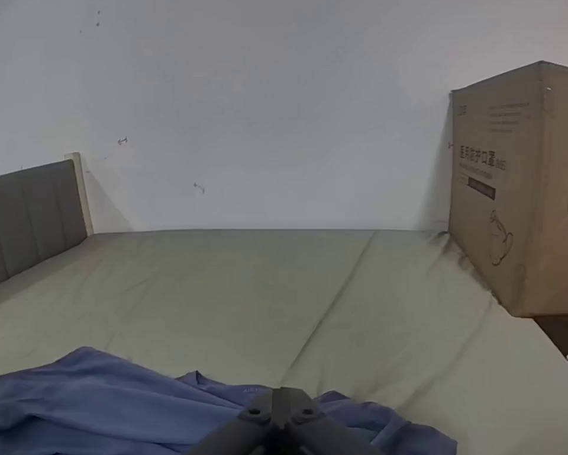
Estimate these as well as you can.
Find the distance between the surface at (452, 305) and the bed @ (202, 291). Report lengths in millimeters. The surface at (452, 305) and the bed @ (202, 291) sit about 554 mm from each other.
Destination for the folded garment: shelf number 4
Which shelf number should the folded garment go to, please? The folded garment should go to shelf number 4.
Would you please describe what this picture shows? A gripper is positioned above a rumpled piece of blue clothing on a bed, with a cardboard box to the right and a plain pale wall behind.
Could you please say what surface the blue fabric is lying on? It is lying on a bed covered with a greyish-beige sheet.
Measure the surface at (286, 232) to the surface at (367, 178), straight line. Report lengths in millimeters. The Euclidean distance from the surface at (286, 232) to the surface at (367, 178) measures 343 mm.
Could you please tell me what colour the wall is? White or pale grey
